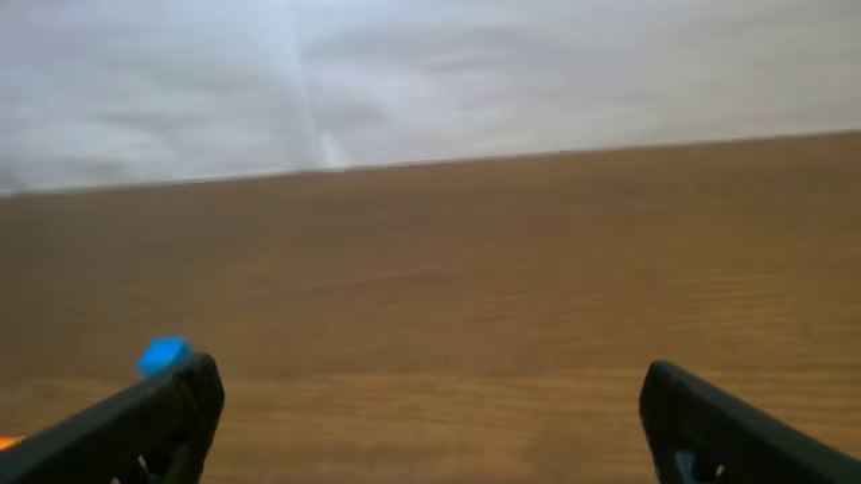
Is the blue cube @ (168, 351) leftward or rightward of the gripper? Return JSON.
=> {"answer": "left"}
